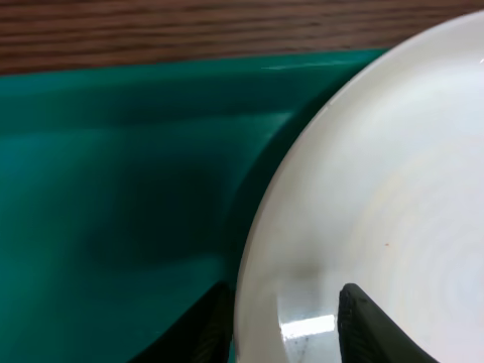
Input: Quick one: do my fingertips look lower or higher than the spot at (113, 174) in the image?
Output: The fingertips are lower in the image.
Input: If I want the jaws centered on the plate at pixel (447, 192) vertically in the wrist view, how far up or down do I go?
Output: Offset is 0.6 inches up.
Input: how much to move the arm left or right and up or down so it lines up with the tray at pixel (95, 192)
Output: 2.6 inches to the left and 0.7 inches up in the gripper's own frame.
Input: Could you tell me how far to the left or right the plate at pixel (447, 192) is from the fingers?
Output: It comes to 2.4 inches to the right.
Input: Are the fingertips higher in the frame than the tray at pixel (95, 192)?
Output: No.
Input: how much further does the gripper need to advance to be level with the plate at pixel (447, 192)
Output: 1.5 inches in the pointing direction.
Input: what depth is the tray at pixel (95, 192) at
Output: Depth: 4.5 inches.
